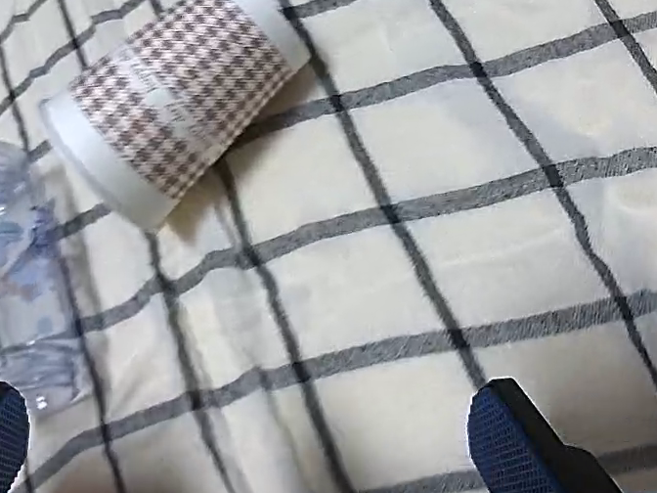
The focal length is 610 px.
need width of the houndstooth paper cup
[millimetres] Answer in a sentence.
The span of the houndstooth paper cup from edge to edge is 56 mm.
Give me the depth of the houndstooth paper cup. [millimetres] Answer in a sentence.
The image puts the houndstooth paper cup at a depth of 207 mm.
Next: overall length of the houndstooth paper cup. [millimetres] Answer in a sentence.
Based on the photo, the length of the houndstooth paper cup is estimated at 92 mm.
